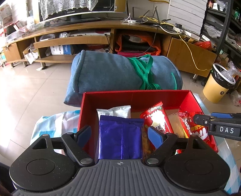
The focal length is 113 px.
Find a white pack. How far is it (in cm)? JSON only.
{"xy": [114, 112], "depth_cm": 22.6}
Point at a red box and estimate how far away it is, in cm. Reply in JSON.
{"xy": [135, 96], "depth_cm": 26.9}
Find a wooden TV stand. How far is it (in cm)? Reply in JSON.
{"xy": [98, 39], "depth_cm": 64.9}
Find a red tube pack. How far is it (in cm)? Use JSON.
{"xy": [156, 117], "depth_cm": 22.2}
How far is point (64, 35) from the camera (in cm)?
65.8
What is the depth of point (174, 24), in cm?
76.5
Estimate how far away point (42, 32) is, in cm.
62.7
